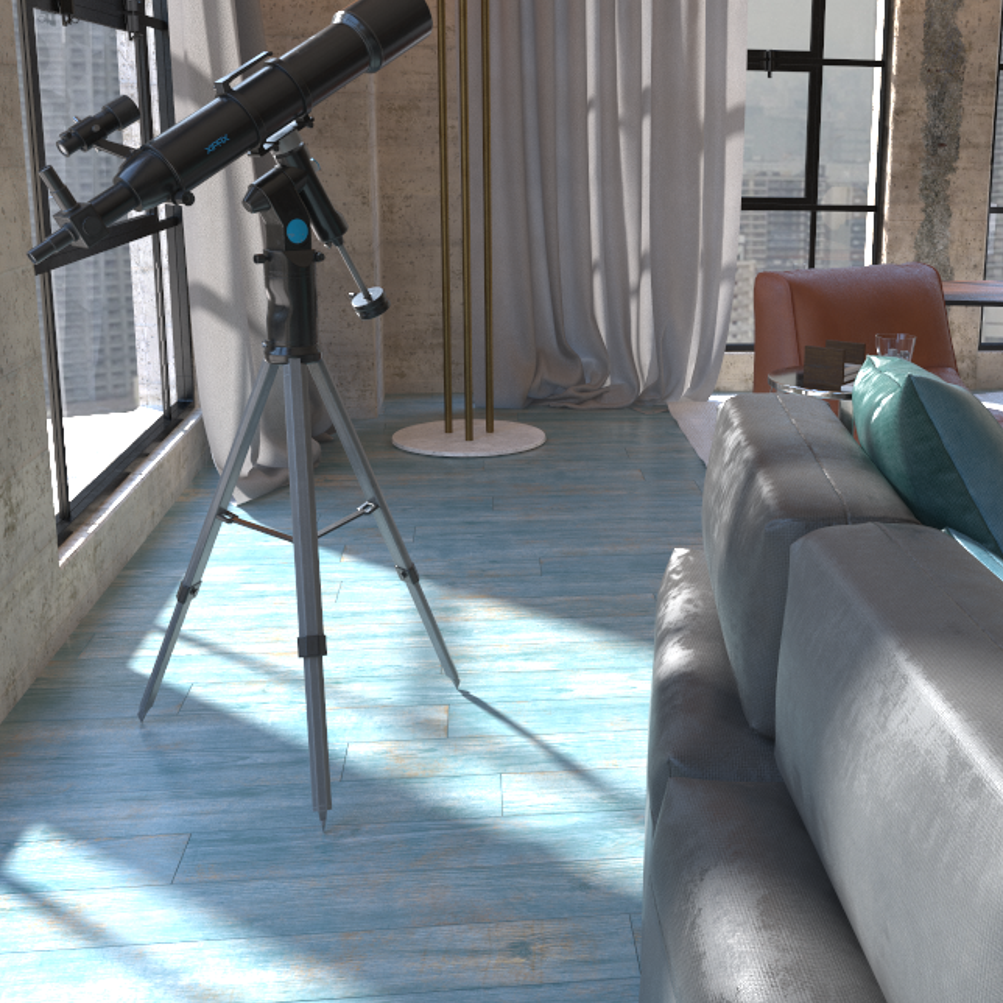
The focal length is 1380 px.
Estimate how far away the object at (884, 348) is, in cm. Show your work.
Edges: (806, 374), (912, 358)
Actual size ~ 23.9 cm
Apparent size = sqrt((912 - 806)**2 + (374 - 358)**2) = 107 px
Depth = focal length * actual size / apparent size = 1380 * 23.9 / 107 = 308.2 cm
